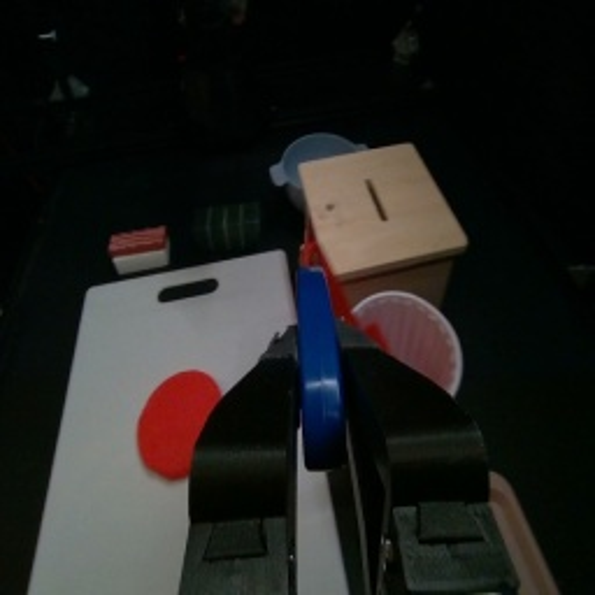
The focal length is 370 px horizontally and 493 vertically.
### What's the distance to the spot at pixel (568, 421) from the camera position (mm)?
Approximately 375 millimeters.

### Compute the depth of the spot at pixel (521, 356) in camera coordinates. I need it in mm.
Estimated at 420 millimeters.

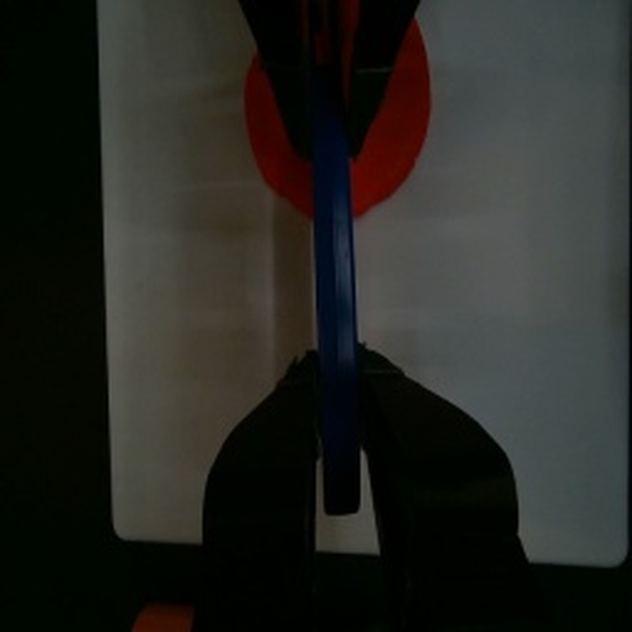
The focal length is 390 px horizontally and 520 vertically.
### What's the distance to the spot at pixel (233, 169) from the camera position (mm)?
Approximately 209 millimeters.

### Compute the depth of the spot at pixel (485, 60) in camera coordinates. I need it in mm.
Estimated at 197 millimeters.

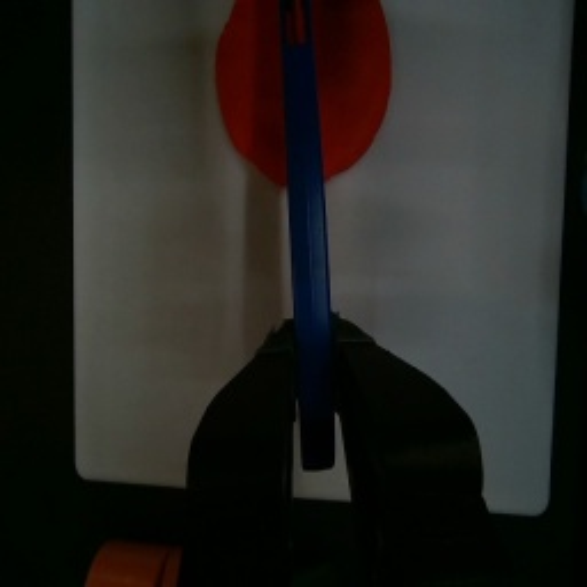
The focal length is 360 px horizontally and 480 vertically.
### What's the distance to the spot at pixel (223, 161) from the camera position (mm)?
Approximately 196 millimeters.

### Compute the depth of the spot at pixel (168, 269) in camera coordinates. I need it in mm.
Estimated at 198 millimeters.

